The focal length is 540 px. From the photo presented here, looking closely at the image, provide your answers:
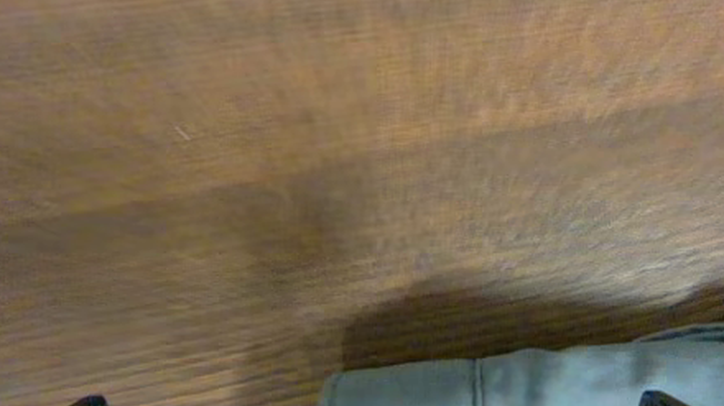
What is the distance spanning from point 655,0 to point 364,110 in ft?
0.313

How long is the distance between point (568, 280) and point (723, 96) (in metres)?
0.075

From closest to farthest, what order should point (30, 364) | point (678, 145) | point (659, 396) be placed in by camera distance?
point (659, 396) < point (30, 364) < point (678, 145)

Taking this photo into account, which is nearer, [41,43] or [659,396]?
[659,396]

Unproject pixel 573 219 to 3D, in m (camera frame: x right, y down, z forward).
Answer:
(0.062, 0.005, 0.153)

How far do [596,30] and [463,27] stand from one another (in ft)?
0.133

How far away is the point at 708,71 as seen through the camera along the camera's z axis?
0.528ft

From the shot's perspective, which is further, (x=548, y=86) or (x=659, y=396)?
(x=548, y=86)

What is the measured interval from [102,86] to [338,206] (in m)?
0.070

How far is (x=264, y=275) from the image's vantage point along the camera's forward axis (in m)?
0.145

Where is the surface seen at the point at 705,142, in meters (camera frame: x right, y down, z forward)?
(0.104, -0.018, 0.159)

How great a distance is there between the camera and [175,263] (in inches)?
5.63

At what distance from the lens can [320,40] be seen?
0.497ft

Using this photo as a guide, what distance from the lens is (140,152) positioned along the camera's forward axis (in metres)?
0.145

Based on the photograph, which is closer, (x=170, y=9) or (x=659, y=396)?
(x=659, y=396)

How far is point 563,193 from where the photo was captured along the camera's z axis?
154 mm

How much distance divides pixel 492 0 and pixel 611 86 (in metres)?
0.043

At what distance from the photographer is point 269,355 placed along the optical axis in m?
0.143

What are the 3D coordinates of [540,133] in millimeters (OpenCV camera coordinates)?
(52, -20, 155)

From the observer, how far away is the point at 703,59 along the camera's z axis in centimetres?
16.1

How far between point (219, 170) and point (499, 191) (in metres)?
0.078

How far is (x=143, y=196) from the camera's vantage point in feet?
0.473

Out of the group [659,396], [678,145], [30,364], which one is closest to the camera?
[659,396]
